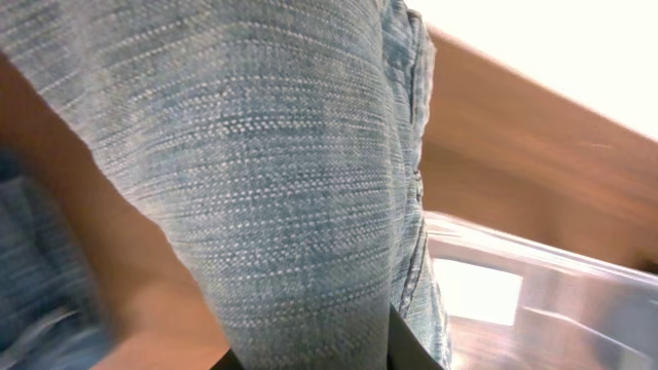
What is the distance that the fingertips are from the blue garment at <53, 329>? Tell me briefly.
Right now, the blue garment at <53, 329> is 33.0 cm from the gripper tips.
